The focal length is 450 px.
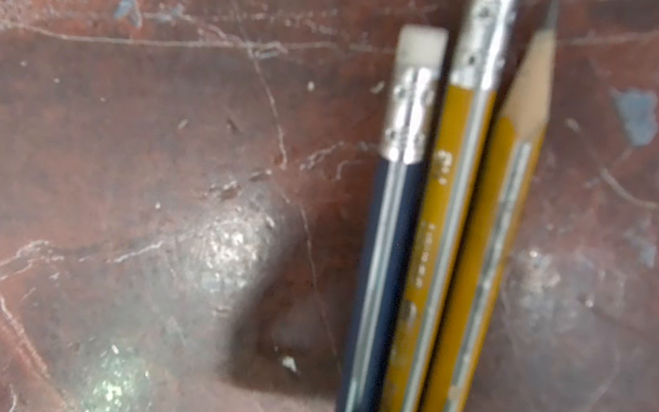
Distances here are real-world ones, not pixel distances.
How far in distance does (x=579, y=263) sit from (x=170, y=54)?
0.270 ft

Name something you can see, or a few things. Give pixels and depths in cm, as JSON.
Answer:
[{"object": "dark blue pencil", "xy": [381, 248], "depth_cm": 8.6}]

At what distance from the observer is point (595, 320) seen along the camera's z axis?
0.09 metres

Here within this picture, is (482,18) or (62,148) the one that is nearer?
(482,18)

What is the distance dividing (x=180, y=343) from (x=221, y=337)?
11 mm

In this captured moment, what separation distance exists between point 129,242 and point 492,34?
81 mm

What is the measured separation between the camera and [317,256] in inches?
3.69

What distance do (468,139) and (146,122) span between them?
0.06m

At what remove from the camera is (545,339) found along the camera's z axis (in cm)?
9.4

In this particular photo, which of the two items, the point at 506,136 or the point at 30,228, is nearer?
the point at 506,136

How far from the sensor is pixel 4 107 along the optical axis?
0.09 m

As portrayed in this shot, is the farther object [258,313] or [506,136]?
[258,313]

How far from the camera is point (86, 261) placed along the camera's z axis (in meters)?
0.10

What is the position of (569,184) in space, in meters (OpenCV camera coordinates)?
(0.039, -0.004, 0.083)

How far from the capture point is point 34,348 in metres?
0.11

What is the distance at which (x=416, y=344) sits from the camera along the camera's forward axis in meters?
0.09

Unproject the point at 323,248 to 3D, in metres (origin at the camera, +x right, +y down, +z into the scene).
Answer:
(-0.002, 0.008, 0.093)

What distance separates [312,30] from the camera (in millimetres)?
78
